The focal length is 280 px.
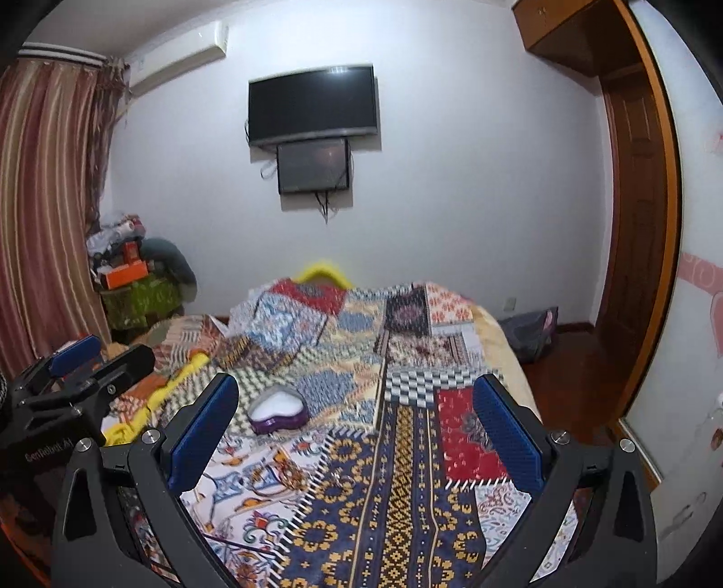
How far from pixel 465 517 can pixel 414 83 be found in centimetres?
177.5

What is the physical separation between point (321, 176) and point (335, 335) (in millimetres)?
965

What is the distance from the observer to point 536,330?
53.67 inches

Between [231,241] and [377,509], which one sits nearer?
[377,509]

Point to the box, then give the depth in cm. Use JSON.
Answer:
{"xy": [278, 409], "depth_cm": 42.2}

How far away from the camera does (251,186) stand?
1.471 meters

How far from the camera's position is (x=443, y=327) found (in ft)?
2.509

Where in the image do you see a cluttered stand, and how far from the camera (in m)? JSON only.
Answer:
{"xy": [136, 289], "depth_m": 1.264}

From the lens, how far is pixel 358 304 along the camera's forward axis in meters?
0.953

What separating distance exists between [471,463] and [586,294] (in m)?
2.077

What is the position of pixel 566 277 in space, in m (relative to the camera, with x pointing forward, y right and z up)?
(1.533, 1.503, 0.150)

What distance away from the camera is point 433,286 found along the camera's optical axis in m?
0.933

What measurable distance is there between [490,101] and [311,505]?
1896mm

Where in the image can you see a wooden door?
(633, 253)

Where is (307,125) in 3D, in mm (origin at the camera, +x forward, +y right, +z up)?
(1273, -243, 930)

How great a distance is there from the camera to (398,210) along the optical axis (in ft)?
4.863

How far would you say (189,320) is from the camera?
3.634 ft

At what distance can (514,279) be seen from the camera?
157.0cm

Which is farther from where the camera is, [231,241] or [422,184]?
[231,241]

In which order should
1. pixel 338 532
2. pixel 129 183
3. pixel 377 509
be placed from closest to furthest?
pixel 338 532 < pixel 377 509 < pixel 129 183
